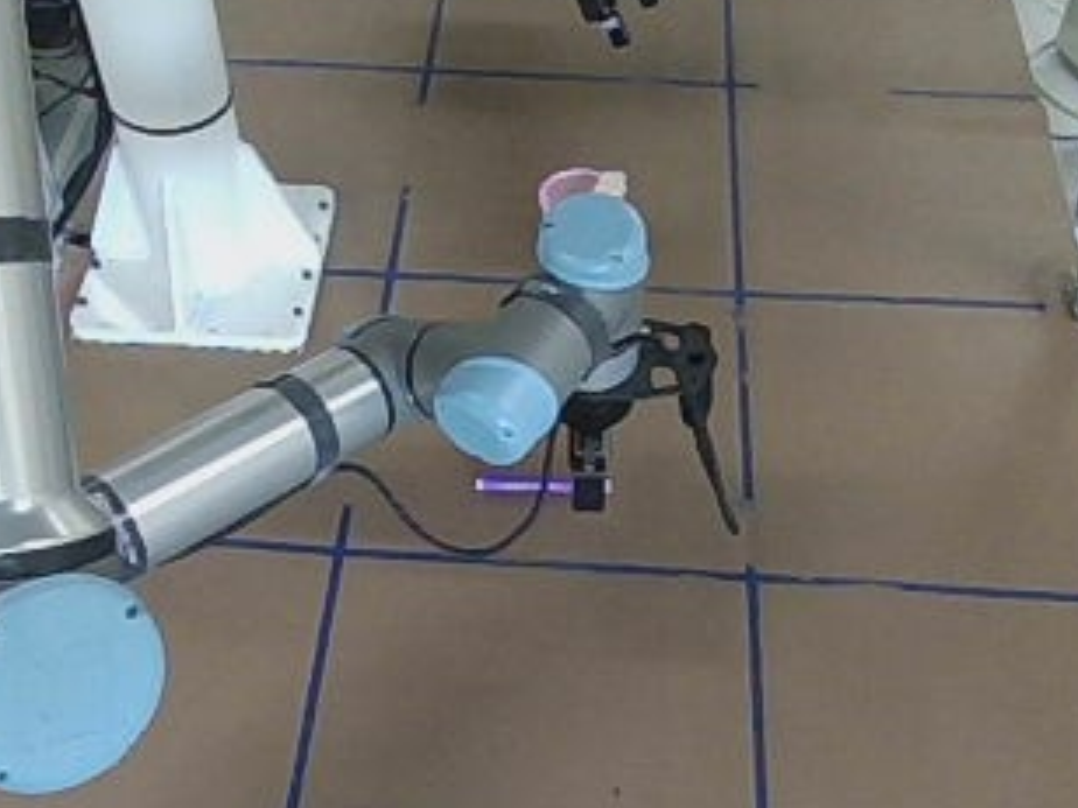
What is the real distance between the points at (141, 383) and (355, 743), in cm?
50.9
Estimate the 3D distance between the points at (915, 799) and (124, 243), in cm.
103.4
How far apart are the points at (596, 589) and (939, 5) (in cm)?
112.9
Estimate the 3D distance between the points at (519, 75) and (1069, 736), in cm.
110.5
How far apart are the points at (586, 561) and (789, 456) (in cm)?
25.0
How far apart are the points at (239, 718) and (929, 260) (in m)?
0.950
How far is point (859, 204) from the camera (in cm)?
156.2
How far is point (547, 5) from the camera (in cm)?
179.2
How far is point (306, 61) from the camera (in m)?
1.722
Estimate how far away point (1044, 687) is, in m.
1.167
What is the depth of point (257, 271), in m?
1.456
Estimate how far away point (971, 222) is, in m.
1.538
